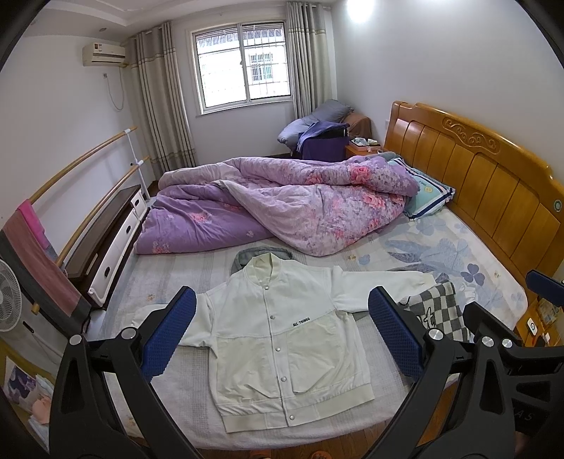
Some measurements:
Prompt: In this image, which is closer: pixel 408,102 or the grey garment at 255,251?
Response: the grey garment at 255,251

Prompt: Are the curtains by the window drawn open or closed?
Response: Drawn open

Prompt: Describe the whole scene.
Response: This is a bedroom with a large bed, a wooden headboard, and a barred window between grey curtains. A white garment is laid out on the bed in front of a bunched-up floral quilt. Two black gripper arms reach in from the bottom of the view.

Prompt: Say the depth of the point at 109,244.
Response: 1.53m

Prompt: The rumpled purple floral quilt at 282,205 and pixel 127,170: which is further from the camera?
Response: pixel 127,170

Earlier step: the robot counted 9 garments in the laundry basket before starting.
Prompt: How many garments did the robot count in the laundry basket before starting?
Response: The robot counted 9 garments in the laundry basket.

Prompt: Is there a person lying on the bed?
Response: No, nobody is there.

Prompt: The white snap-button jacket at 282,335 is how far from the camera?
Response: 0.69m

